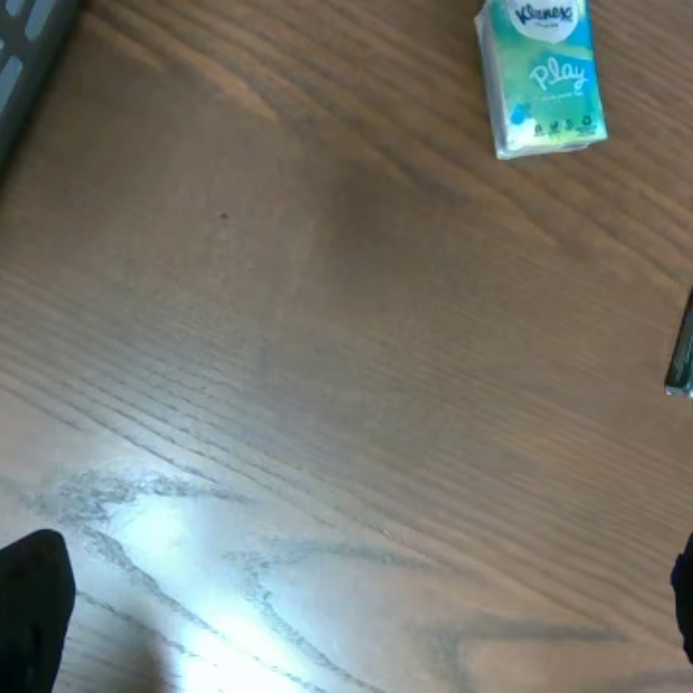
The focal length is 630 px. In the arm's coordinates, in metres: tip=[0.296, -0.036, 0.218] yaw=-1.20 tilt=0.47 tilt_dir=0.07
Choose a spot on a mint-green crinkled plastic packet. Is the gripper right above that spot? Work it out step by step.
Mint-green crinkled plastic packet: at (541, 77)
Going straight down, the gripper lands at: (301, 408)
Error right in the picture: about 0.112 m
Error up in the picture: about 0.162 m
Picture right, in the arm's axes = (cos(yaw), sin(yaw)) = (cos(-1.20), sin(-1.20)) = (0.362, -0.932)
Picture up, in the arm's axes = (-sin(yaw), cos(yaw)) = (0.932, 0.362)
Move = error right * picture right + error up * picture up = 0.112 * (0.362, -0.932) + 0.162 * (0.932, 0.362) = (0.192, -0.046) m
New position = tip + move = (0.296, -0.036) + (0.192, -0.046) = (0.488, -0.082) m
Distance to move = sqrt(0.192^2 + (-0.046)^2) = 0.197 m
Lined up (within 0.02 m)? 0.197 >= 0.02, so no
